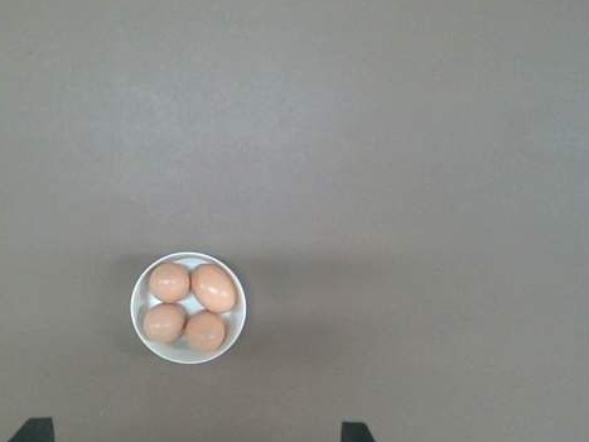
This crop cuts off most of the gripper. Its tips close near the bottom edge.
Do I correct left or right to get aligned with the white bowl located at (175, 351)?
Left.
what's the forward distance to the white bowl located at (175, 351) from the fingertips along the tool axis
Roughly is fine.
About 35 cm.
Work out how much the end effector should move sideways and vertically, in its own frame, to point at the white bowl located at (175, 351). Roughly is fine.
Left by 5 cm, down by 8 cm.
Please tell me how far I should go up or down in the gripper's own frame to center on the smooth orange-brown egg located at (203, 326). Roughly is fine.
Down by 5 cm.
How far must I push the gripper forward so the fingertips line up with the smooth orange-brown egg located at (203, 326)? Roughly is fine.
About 34 cm.
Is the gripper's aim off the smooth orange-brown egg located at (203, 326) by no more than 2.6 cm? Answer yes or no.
No.
